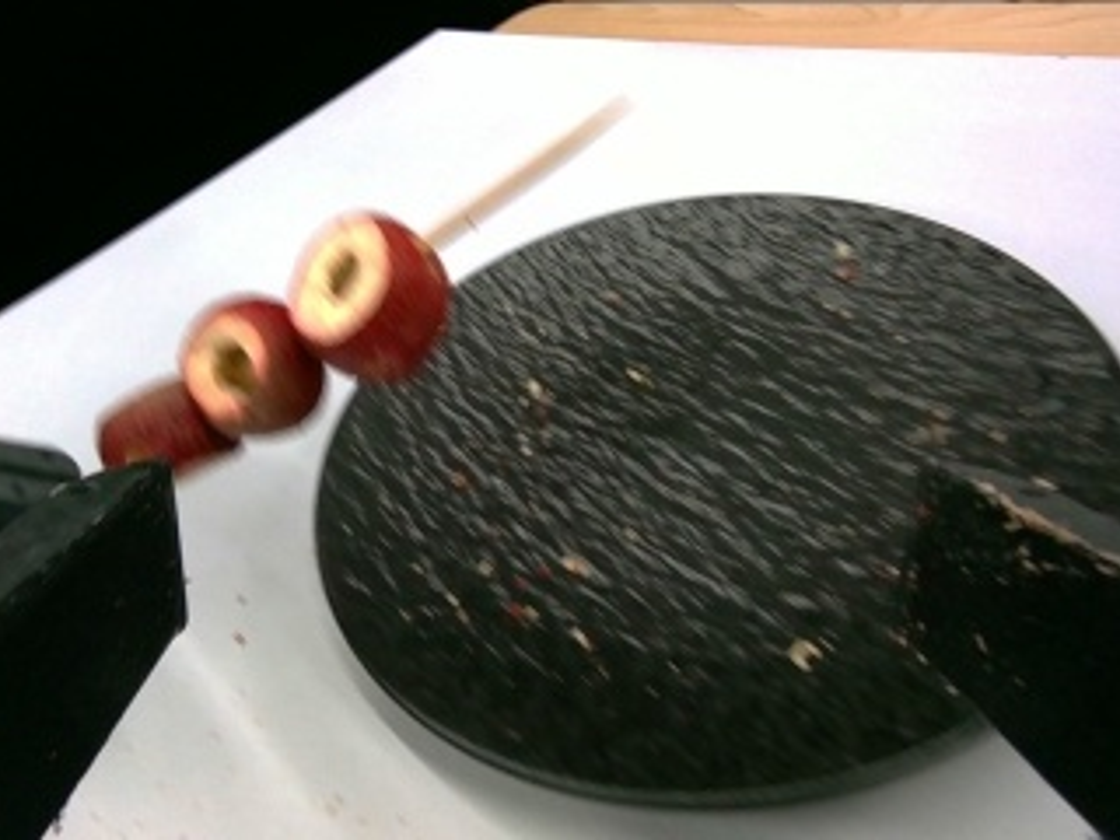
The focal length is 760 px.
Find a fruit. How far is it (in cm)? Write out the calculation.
Pixel: (369, 288)
Endpoints: (326, 363), (414, 232)
Span in pixels = sqrt((414 - 326)^2 + (363 - 232)^2) = 158 px
True span ≈ 3.2 cm
Depth = focal length * true span / span in pixels = 760 * 3.2 / 158 = 15.4 cm
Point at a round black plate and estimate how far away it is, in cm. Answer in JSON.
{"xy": [614, 512], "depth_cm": 20.8}
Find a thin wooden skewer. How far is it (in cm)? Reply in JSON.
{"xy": [565, 148], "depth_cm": 38.2}
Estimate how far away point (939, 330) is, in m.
0.206
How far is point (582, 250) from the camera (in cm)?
27.9
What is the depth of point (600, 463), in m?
0.222
